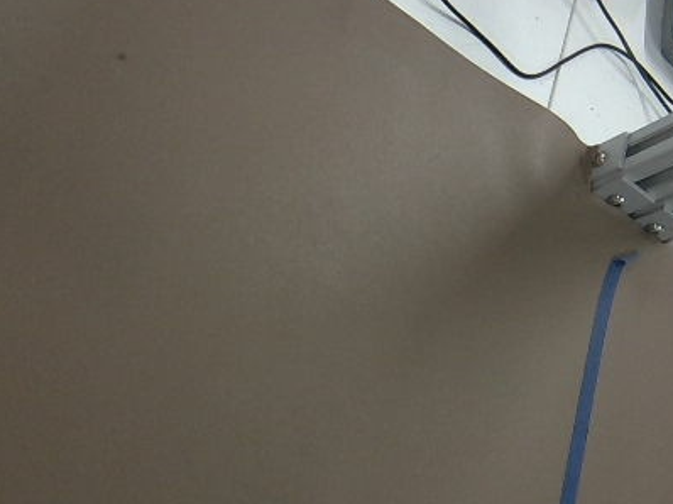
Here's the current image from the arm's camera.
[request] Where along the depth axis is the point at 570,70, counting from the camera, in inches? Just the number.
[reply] 25.2
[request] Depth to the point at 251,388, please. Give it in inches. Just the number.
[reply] 12.2
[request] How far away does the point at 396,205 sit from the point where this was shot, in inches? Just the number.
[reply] 14.7
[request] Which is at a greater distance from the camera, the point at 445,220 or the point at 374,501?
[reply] point at 445,220
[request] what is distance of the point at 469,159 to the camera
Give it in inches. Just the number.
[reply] 16.0
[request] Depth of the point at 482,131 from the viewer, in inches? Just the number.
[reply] 16.4
